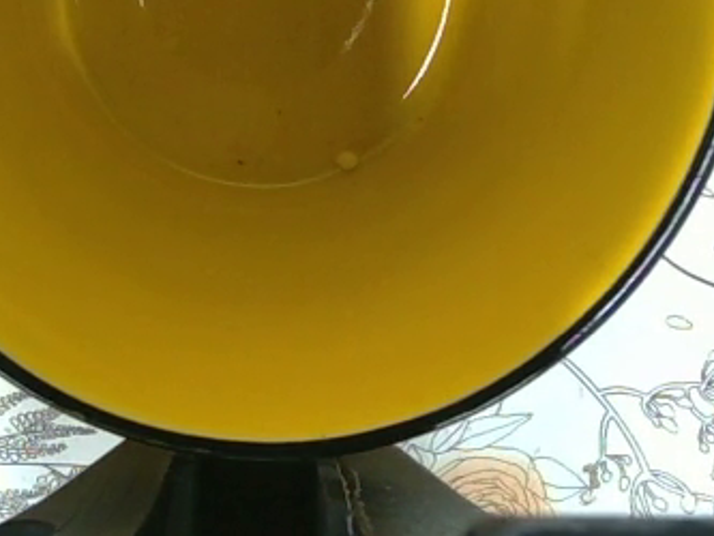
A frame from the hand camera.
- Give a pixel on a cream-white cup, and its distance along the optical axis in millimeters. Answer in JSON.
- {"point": null, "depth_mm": null}
